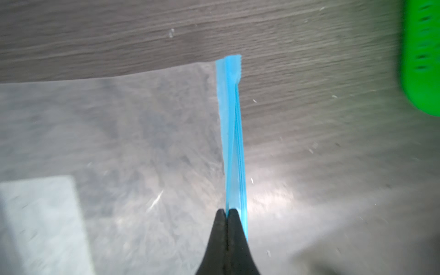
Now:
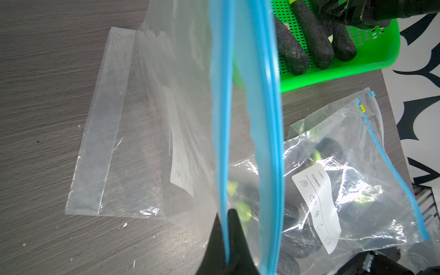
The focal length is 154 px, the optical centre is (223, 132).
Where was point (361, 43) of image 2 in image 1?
out of view
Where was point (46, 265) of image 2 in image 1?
out of view
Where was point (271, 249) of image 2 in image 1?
moved
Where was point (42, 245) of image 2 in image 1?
out of view
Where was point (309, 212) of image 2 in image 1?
out of view
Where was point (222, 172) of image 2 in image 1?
moved
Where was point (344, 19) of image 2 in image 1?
out of view
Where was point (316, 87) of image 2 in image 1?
out of view
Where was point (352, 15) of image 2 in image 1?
out of view
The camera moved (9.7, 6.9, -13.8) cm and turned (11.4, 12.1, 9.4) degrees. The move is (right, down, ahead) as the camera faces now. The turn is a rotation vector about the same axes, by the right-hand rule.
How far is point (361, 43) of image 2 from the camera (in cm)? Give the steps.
Match in image 1: out of view, so can't triangulate
Estimated depth ~ 34.0 cm
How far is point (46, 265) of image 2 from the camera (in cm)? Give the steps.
Match in image 1: out of view, so can't triangulate
Estimated depth ~ 20.0 cm
